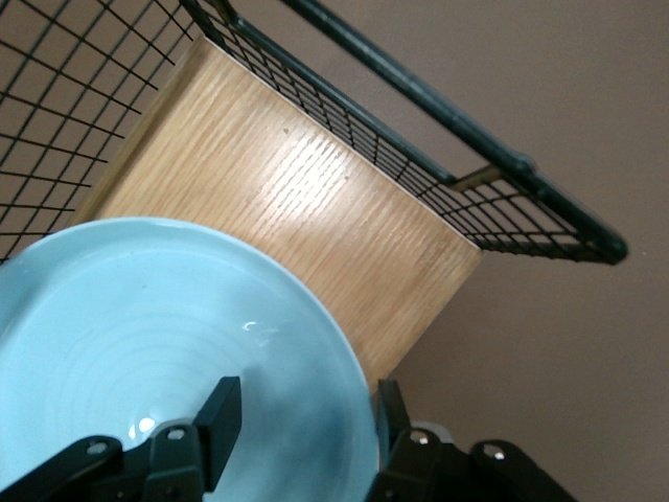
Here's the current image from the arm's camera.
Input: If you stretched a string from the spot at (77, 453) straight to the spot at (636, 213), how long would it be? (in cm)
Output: 38 centimetres
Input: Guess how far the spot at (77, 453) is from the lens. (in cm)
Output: 10 centimetres
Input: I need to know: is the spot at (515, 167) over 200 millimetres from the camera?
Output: no
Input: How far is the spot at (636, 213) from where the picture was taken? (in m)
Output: 0.32 metres
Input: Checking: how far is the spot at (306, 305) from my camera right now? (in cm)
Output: 17 centimetres
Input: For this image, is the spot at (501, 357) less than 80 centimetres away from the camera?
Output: yes
